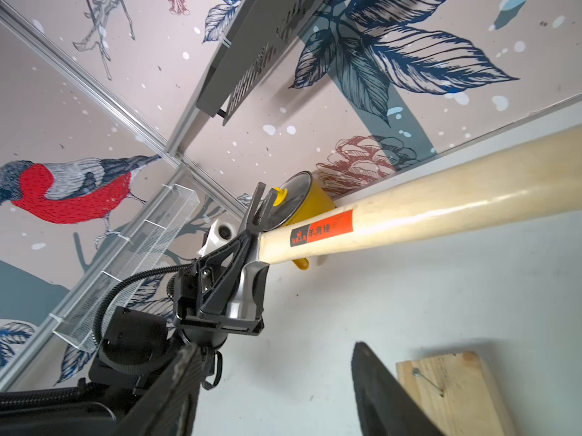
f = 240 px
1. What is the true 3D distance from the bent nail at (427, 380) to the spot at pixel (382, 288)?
Approximately 15.6 centimetres.
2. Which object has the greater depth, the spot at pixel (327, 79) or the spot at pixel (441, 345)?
The spot at pixel (327, 79).
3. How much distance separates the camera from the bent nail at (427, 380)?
Approximately 25.4 centimetres.
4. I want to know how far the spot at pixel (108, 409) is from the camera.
Approximately 24.9 centimetres.
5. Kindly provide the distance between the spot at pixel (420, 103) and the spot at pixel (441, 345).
Approximately 38.5 centimetres.
